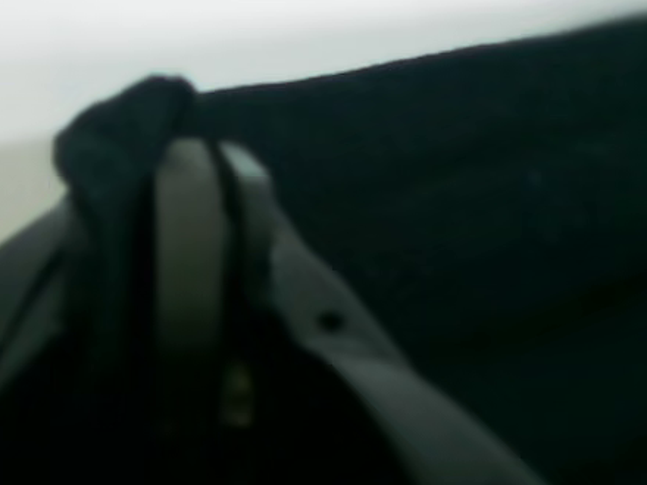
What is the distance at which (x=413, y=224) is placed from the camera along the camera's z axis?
16.5 cm

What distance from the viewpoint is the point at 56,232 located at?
0.10m

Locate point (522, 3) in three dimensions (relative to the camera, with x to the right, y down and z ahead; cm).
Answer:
(4.3, -5.3, 19.1)

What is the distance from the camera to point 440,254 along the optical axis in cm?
16.5

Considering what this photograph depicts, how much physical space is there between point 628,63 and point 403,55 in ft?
0.15

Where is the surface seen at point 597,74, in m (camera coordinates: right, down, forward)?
(0.054, -0.035, 0.179)

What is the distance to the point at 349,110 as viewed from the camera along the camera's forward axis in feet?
0.54

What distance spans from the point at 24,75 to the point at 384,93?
0.253 ft

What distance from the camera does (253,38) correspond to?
177 mm

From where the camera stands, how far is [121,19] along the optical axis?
17.1cm

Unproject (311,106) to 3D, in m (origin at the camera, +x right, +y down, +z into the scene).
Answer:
(-0.003, -0.027, 0.163)

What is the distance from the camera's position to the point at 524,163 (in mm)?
173

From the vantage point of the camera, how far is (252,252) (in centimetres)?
9.7

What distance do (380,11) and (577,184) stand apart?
0.06 meters

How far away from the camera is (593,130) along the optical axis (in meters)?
0.18
